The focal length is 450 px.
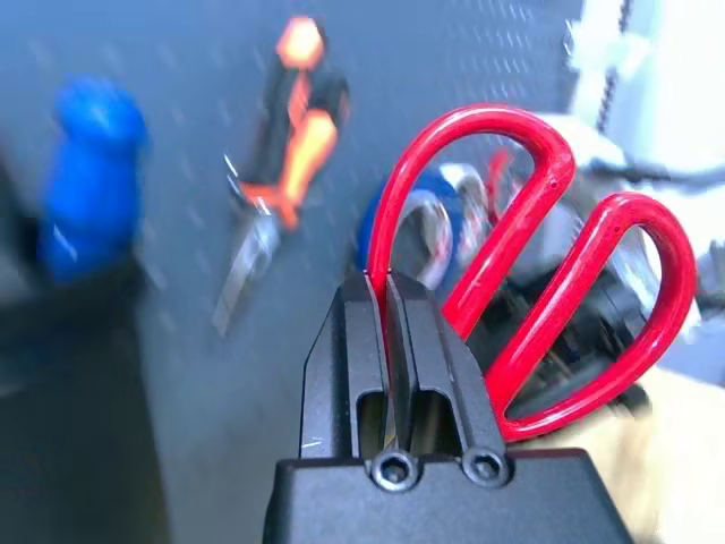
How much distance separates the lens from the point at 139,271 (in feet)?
0.658

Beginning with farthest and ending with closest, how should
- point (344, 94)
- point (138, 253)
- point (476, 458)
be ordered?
point (344, 94) > point (138, 253) > point (476, 458)

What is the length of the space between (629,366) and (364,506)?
0.121 meters

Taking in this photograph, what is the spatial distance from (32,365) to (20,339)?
0.013 metres

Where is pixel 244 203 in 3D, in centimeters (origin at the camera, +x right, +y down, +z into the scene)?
(-6.1, -3.7, 23.3)

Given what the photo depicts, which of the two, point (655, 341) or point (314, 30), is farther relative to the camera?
point (314, 30)

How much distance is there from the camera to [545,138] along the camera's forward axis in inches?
5.03

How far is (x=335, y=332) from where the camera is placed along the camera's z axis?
106 millimetres

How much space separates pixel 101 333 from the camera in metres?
0.195

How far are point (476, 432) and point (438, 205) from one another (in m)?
0.317

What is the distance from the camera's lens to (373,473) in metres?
0.065

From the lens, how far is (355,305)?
0.114 m

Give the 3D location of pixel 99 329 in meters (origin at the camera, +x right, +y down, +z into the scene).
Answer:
(-0.115, 0.024, 0.194)

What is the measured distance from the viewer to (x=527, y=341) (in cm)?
12.3

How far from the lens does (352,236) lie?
1.035 feet

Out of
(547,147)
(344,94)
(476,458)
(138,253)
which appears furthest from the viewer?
(344,94)

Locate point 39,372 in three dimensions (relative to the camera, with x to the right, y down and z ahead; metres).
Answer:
(-0.132, 0.040, 0.181)

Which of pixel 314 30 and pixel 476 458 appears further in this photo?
pixel 314 30

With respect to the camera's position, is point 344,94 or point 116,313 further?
point 344,94

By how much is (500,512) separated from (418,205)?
319 mm

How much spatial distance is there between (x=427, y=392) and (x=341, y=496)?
0.103 feet

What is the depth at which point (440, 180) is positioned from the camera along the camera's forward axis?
38.3 cm

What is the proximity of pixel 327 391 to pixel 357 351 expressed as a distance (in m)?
0.012
